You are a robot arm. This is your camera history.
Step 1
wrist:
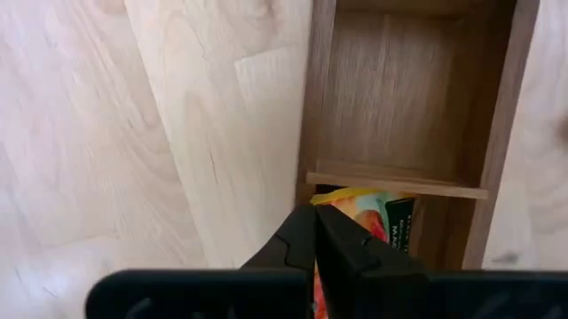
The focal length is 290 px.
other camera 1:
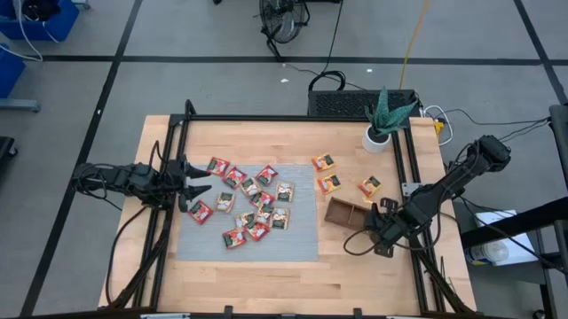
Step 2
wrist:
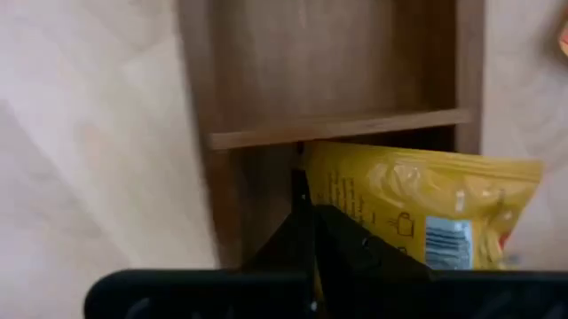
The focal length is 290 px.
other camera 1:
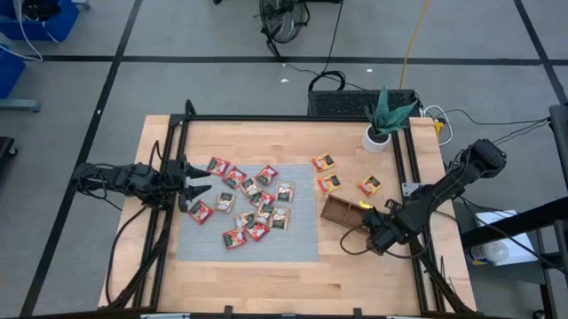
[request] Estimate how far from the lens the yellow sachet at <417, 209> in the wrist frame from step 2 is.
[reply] 3.1 in
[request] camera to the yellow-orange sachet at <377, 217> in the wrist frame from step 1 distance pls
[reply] 5.6 in
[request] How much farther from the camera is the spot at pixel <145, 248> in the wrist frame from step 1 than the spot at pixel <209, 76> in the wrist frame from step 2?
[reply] 2.6 in
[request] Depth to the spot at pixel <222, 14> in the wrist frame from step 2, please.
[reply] 4.5 in
